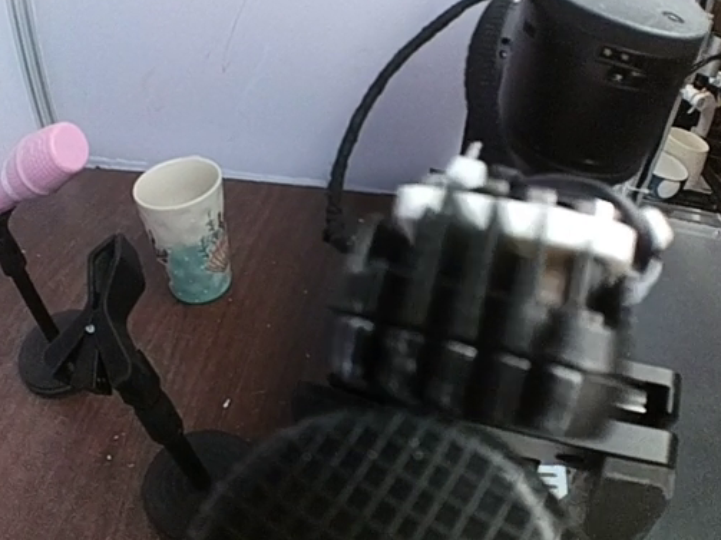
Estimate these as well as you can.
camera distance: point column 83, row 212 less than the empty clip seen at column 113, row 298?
no
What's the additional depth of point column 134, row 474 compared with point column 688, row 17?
Along the optical axis, point column 134, row 474 is offset behind point column 688, row 17 by 26.8 centimetres.
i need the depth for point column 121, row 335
The camera's distance to point column 121, row 335 comes out to 21.0 centimetres.
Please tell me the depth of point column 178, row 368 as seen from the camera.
The distance from the camera to point column 178, row 368 is 45.7 centimetres.
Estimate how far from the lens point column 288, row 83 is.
Relative to the camera, point column 288, row 83 sits at a depth of 66.9 centimetres.
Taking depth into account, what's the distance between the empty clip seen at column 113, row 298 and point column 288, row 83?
The real-world distance between the empty clip seen at column 113, row 298 and point column 288, row 83 is approximately 53.5 centimetres.
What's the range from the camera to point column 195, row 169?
The distance from the camera to point column 195, row 169 is 48.9 centimetres.
